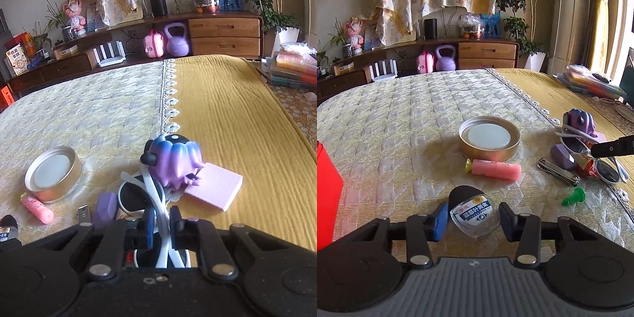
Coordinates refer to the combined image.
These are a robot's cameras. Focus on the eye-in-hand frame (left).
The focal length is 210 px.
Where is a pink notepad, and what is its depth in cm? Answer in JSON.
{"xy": [213, 190], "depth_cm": 18.0}
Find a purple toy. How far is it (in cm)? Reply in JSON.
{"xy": [175, 161], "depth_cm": 17.1}
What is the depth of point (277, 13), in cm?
103.0
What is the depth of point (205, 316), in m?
0.039
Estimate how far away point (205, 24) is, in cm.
117.1
